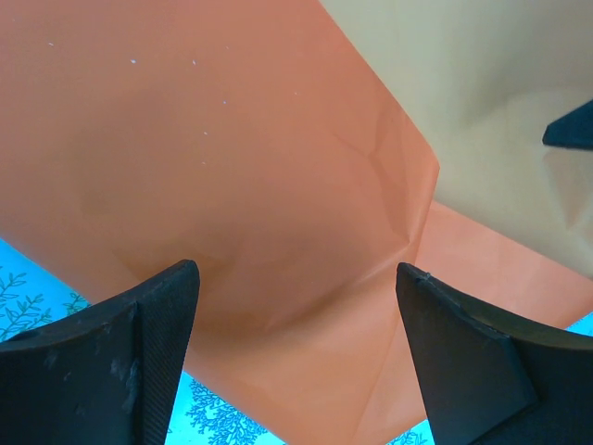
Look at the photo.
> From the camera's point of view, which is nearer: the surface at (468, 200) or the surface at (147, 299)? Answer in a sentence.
That would be the surface at (147, 299).
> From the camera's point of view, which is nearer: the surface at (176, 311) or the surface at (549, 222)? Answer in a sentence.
That would be the surface at (176, 311).
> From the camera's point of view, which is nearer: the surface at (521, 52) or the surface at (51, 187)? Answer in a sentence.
That would be the surface at (51, 187).
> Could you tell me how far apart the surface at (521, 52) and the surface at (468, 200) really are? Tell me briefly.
About 0.120 m.
